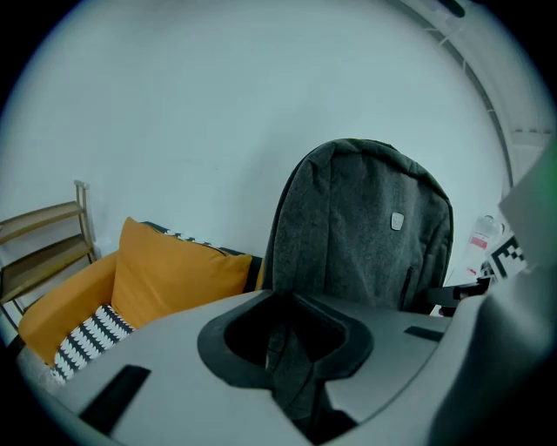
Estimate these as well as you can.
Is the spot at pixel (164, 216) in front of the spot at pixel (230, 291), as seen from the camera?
No
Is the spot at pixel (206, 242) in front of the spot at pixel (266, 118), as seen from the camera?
No
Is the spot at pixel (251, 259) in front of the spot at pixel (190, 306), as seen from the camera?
No
